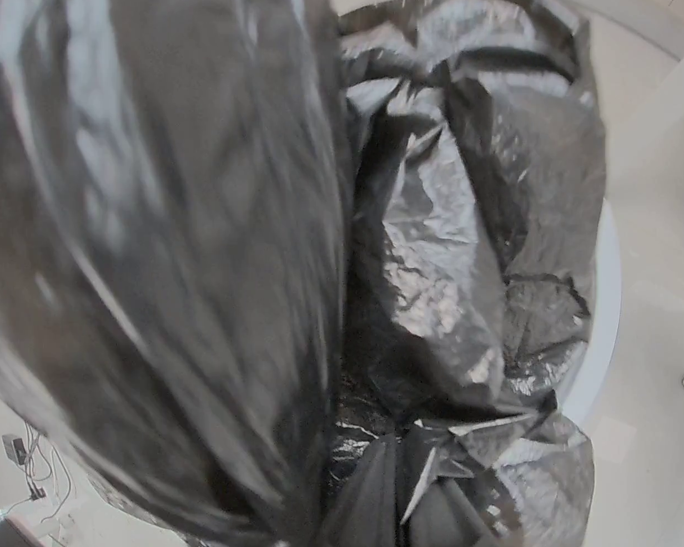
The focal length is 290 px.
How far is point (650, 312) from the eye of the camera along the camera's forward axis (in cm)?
24.7

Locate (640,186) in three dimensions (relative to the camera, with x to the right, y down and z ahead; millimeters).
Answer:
(419, -136, 267)

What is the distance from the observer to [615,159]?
11.12 inches

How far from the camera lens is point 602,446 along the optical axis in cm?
24.3

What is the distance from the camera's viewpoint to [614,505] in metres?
0.217

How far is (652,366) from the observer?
236 mm

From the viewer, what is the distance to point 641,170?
0.268m

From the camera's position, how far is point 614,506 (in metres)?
0.217

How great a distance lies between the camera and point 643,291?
9.98 inches

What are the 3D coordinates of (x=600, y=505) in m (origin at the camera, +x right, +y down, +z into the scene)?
(0.353, 0.335, 0.226)

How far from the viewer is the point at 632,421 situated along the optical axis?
23.4 centimetres
